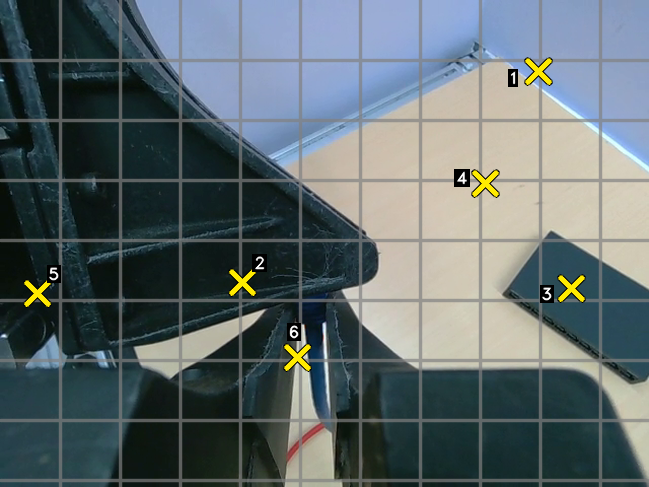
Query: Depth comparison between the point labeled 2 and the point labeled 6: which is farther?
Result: point labeled 6
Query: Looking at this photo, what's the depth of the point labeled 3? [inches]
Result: 17.9
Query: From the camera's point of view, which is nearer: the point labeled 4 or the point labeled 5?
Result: point labeled 5
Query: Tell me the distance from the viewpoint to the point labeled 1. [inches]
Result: 24.7
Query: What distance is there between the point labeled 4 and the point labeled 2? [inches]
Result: 20.2
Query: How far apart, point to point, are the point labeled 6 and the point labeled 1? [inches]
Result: 22.5
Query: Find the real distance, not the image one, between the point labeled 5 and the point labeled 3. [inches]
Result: 19.8
